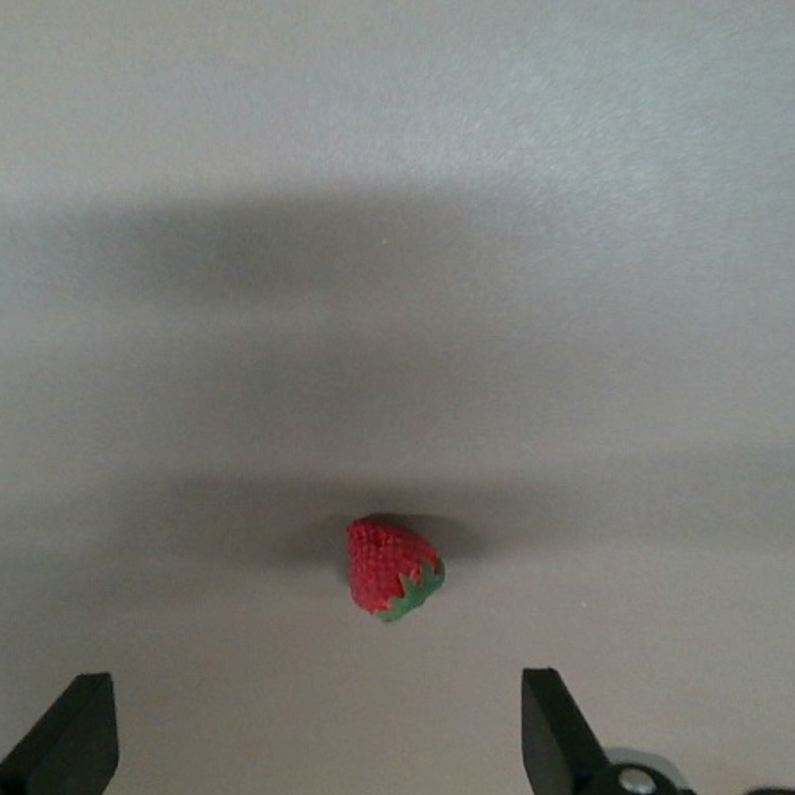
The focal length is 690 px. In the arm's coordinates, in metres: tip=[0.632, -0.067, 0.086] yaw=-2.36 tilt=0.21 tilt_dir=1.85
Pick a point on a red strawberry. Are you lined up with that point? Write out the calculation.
Red strawberry: pixel (393, 567)
Spot straight below the gripper: (359, 516)
Offset right in the image ~ 0.014 m
Offset up in the image ~ -0.014 m
Image right, in the arm's axes = (cos(yaw), sin(yaw)) = (cos(-2.36), sin(-2.36)) = (-0.710, -0.704)
Image up, in the arm's axes = (-sin(yaw), cos(yaw)) = (0.704, -0.710)
Move = offset right * image right + offset up * image up = 0.014 * (-0.710, -0.704) + (-0.014) * (0.704, -0.710) = (-0.020, 0.000) m
New position = tip + move = (0.632, -0.067) + (-0.020, 0.000) = (0.612, -0.067) m
Distance to move = sqrt((-0.020)**2 + 0.000**2) = 0.02000 m
Lined up (within 0.02 m)? 0.02000 >= 0.02, so no
